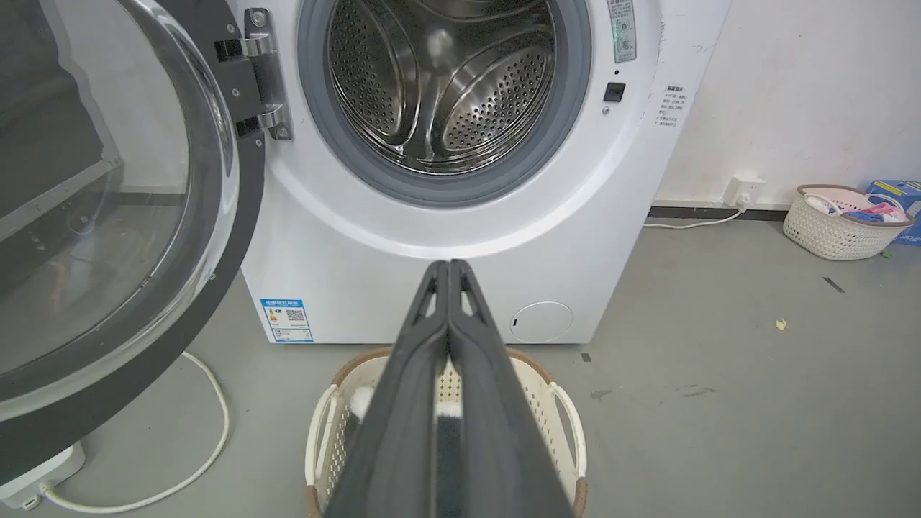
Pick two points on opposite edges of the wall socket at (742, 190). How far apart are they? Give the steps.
Actual size ≈ 11.8 cm
Edges: (735, 207), (751, 173)
Size in the image = √((751 - 735)² + (207 - 173)²) = 38 px
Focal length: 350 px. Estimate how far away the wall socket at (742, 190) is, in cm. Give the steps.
Depth = focal length · actual size / size in the image = 350 · 11.8 / 38 = 108.7 cm
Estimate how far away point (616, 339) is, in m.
0.74
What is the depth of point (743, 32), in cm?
83.8
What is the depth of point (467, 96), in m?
0.76
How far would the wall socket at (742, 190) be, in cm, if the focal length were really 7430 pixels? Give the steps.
Depth = focal length · actual size / size in the image = 7430 · 11.8 / 38 = 2307.2 cm
